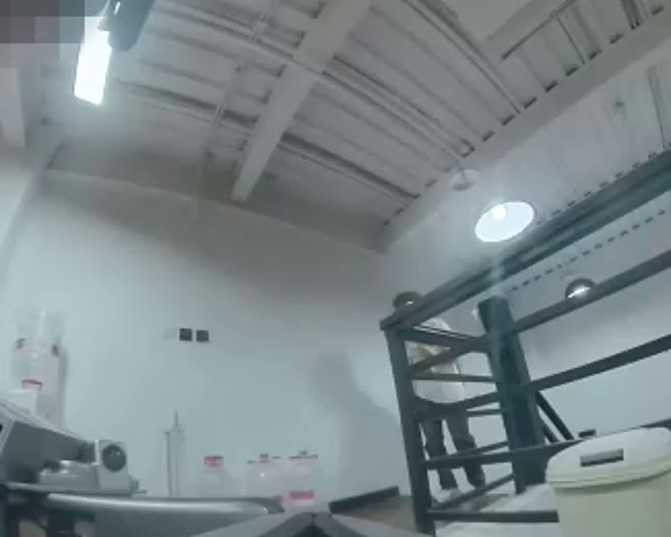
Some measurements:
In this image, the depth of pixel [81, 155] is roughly 2.7 m.
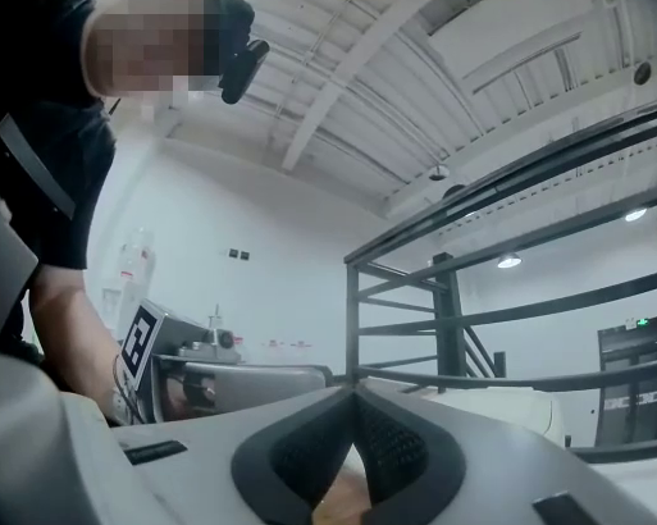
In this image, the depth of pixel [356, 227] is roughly 3.6 m.
